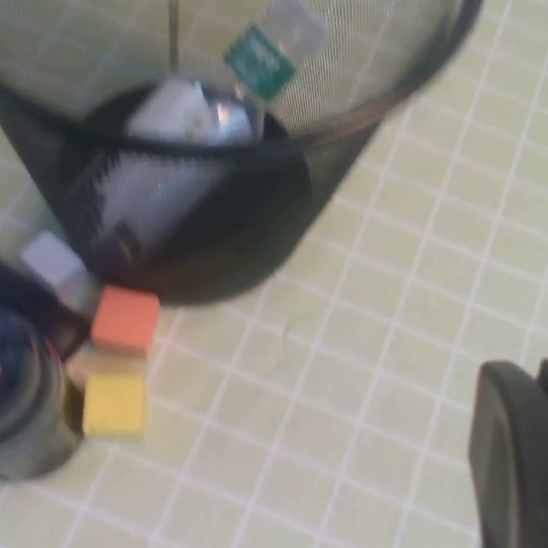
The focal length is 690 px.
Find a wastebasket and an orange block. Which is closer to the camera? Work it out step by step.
Wastebasket: at (80, 67), depth ~ 47.6 cm
Orange block: at (122, 330), depth ~ 42.4 cm
Depths: 42.4 < 47.6
Closer: orange block
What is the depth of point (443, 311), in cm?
50.1
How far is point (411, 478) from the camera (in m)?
0.454
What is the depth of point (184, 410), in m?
0.441
